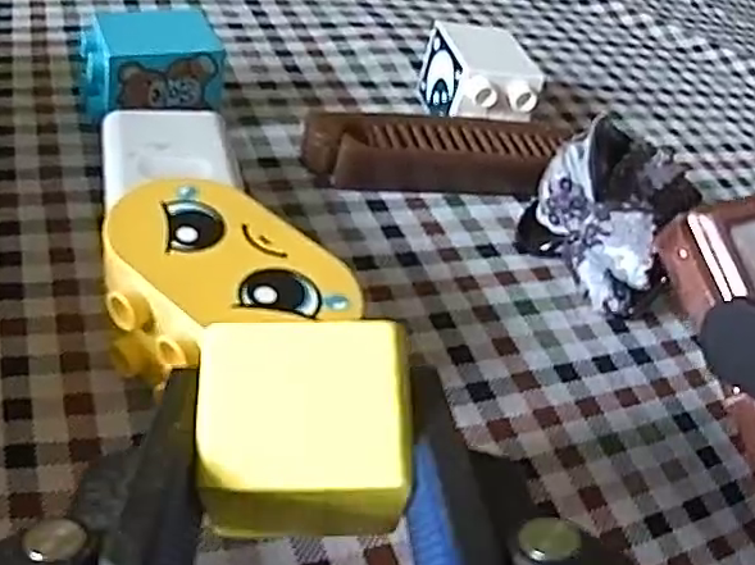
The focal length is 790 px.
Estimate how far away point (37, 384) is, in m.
0.17
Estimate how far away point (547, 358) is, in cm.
19.9
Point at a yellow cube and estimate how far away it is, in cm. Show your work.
Pixel: (299, 408)
Edge pixels: (196, 431), (410, 427)
Size in pixels = √((410 - 196)² + (431 - 427)²) = 214 px
Real size ≈ 2.8 cm
Distance = focal length · real size / size in pixels = 790 · 2.8 / 214 = 10.3 cm
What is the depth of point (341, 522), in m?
0.10
